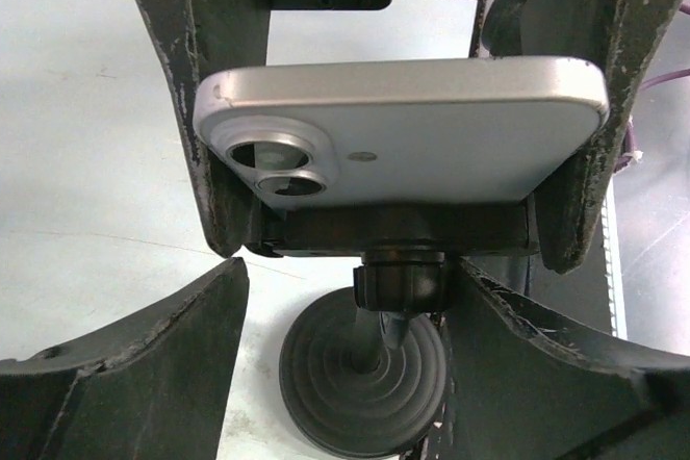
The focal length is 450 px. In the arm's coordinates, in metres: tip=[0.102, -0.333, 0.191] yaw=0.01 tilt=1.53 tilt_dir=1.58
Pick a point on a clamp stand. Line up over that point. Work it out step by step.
Clamp stand: at (362, 372)
Going straight down, the gripper lands at: (348, 400)
Gap right in the image ≈ 0.010 m
Gap up in the image ≈ 0.019 m
Image right, in the arm's axes = (cos(yaw), sin(yaw)) = (cos(0.01), sin(0.01)) = (1.000, 0.010)
Image up, in the arm's axes = (-sin(yaw), cos(yaw)) = (-0.010, 1.000)
Move = gap right · image right + gap up · image up = 0.010 · (1.000, 0.010) + 0.019 · (-0.010, 1.000) = (0.010, 0.019) m
New position = tip + move = (0.102, -0.333) + (0.010, 0.019) = (0.112, -0.314) m
Distance to move = √(0.010² + 0.019²) = 0.021 m
Lined up already (within 0.02 m)? 0.021 ≥ 0.02, so no
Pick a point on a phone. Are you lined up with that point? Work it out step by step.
Phone: at (441, 131)
Going straight down, the gripper lands at: (348, 400)
Gap right in the image ≈ 0.022 m
Gap up in the image ≈ -0.017 m (as if seen from straight overhead; perspective puts the point's pixel above the landing spot)
Image right, in the arm's axes = (cos(yaw), sin(yaw)) = (cos(0.01), sin(0.01)) = (1.000, 0.010)
Image up, in the arm's axes = (-sin(yaw), cos(yaw)) = (-0.010, 1.000)
Move = gap right · image right + gap up · image up = 0.022 · (1.000, 0.010) + (-0.017) · (-0.010, 1.000) = (0.022, -0.017) m
New position = tip + move = (0.102, -0.333) + (0.022, -0.017) = (0.124, -0.350) m
Distance to move = √(0.022² + (-0.017)²) = 0.028 m
Lined up (within 0.02 m)? 0.028 ≥ 0.02, so no
